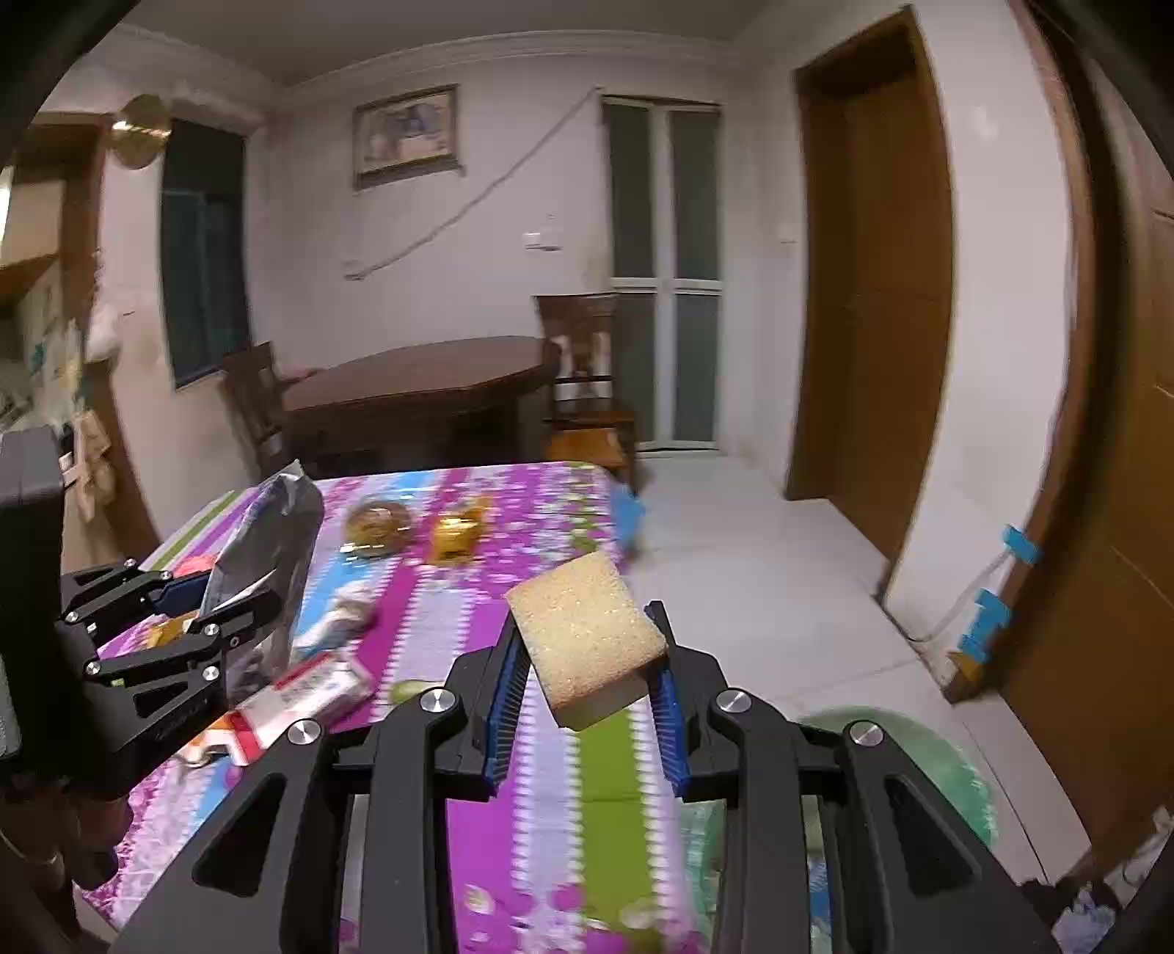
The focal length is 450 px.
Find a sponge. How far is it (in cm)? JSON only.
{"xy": [588, 632], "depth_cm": 9.9}
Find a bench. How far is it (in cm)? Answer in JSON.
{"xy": [514, 845], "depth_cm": 21.8}
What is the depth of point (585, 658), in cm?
9.4
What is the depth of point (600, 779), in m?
0.265
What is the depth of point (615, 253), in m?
2.240
